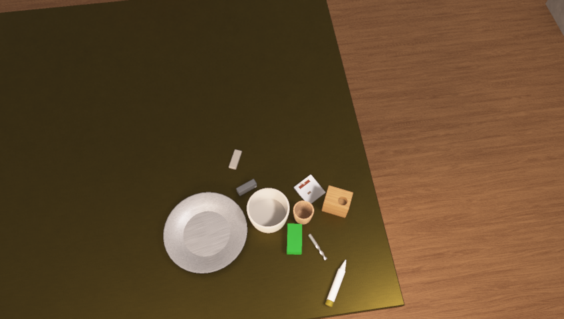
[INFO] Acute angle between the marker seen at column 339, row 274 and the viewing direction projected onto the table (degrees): 24°
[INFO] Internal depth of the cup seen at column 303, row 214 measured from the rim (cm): 4.3 centimetres
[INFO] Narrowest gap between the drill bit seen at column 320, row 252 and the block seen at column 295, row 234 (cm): 1.7 centimetres
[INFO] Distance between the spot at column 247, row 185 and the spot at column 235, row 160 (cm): 9.0 centimetres
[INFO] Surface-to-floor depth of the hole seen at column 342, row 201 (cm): 1.4 centimetres
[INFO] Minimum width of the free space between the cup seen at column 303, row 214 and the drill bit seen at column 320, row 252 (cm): 2.9 centimetres
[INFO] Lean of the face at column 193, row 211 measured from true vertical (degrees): 69°
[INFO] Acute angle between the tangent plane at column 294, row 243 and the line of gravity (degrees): 90°
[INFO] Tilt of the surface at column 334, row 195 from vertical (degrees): 89°
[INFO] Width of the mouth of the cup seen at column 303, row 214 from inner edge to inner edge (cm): 4.5 centimetres
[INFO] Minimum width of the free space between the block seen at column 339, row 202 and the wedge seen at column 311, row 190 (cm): 0.7 centimetres
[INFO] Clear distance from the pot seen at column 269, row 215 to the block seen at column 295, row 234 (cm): 0.7 centimetres
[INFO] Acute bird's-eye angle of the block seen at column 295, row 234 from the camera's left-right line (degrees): 88°
